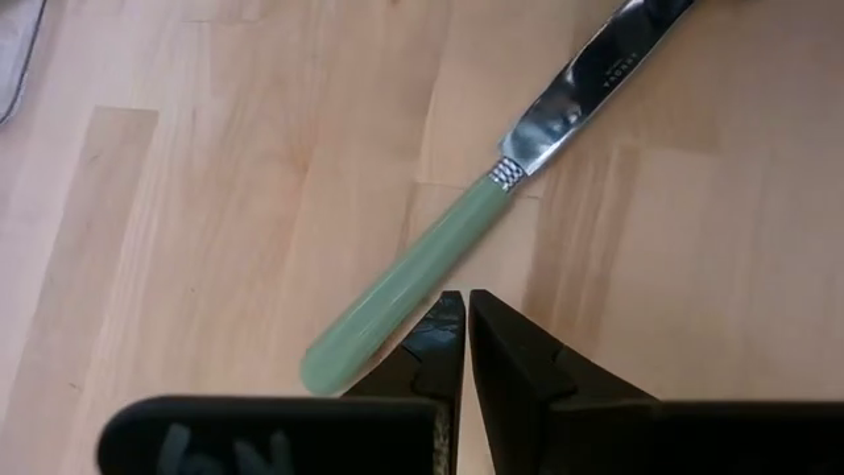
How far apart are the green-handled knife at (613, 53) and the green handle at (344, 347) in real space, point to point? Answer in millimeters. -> 136 mm
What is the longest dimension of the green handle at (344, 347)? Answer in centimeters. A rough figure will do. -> 10 cm
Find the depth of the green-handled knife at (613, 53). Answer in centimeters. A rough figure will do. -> 14 cm
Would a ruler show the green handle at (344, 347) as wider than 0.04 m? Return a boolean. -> false
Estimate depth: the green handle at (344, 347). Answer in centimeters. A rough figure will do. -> 15 cm
